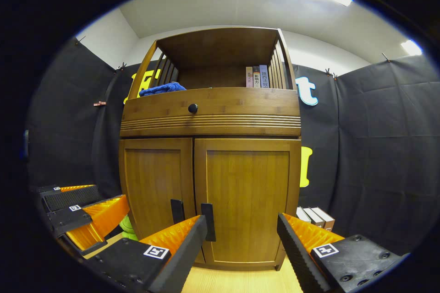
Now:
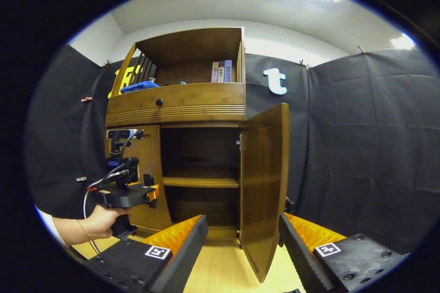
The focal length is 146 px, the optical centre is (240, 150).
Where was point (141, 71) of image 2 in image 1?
[161, 75]
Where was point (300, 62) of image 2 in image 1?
[327, 71]
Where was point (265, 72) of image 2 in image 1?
[296, 81]
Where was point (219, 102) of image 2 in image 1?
[271, 112]
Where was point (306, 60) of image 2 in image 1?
[332, 68]
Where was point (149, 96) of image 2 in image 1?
[178, 100]
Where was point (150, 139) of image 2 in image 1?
[180, 155]
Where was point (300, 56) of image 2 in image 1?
[324, 64]
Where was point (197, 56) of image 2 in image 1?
[225, 61]
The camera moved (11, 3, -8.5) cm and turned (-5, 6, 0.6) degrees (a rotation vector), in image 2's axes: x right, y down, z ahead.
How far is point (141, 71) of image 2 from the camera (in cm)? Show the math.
Same point in image 1: (161, 75)
Lens distortion: too large to triangulate
Estimated depth: about 59.0 cm
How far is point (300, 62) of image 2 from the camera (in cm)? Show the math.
Same point in image 1: (327, 71)
Lens distortion: too large to triangulate
Estimated depth: about 109.1 cm
